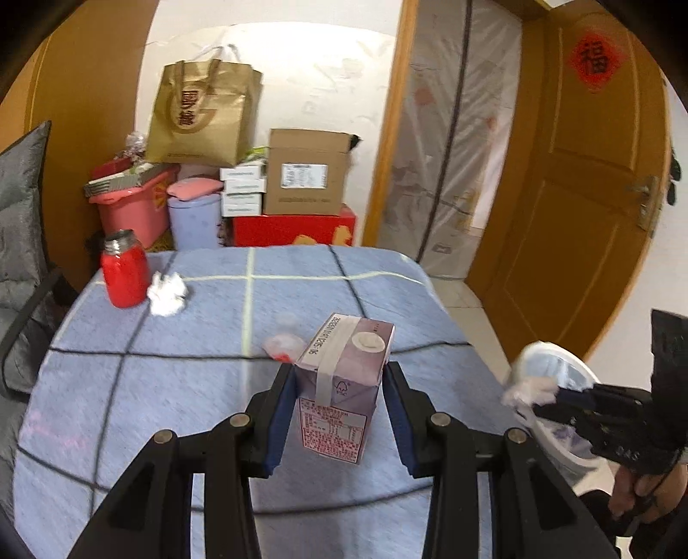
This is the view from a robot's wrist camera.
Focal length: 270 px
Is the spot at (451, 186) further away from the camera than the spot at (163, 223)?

Yes.

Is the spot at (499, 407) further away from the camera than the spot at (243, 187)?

No.

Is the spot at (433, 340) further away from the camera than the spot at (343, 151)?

No.

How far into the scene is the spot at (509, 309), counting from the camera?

112.9 centimeters.

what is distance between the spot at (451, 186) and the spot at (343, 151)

83.1 centimeters.

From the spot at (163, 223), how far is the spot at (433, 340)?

83.5 centimeters.

